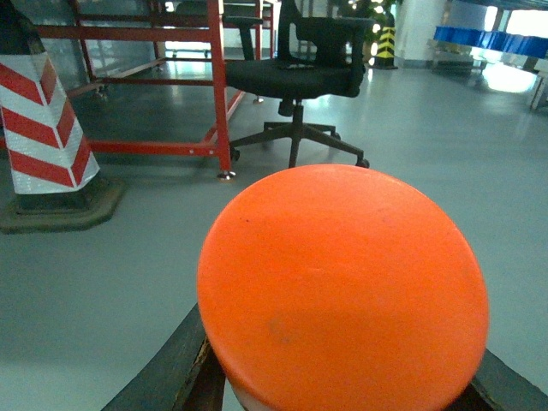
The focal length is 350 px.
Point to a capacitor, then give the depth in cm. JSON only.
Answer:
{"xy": [342, 282], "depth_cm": 6.2}

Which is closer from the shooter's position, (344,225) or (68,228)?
(344,225)

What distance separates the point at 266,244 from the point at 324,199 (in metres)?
0.014

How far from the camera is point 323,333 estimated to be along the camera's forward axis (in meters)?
0.062

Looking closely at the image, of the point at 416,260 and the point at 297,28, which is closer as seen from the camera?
the point at 416,260

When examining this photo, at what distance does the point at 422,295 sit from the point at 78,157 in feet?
4.373

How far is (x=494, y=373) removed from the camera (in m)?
0.067

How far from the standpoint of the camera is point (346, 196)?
64mm

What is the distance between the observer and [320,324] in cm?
6.2

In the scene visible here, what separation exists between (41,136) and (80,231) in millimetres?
318

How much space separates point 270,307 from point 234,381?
1.4 centimetres

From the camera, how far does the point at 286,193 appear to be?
64 millimetres

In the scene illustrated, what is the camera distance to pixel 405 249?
0.061 m

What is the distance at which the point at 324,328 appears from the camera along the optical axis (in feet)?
0.203

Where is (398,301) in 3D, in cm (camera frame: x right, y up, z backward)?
(2.1, -1.6, -6.1)

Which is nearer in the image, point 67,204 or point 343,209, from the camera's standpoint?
point 343,209

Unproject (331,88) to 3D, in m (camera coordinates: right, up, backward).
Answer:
(0.195, 0.469, -1.292)

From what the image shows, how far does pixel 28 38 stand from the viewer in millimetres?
991
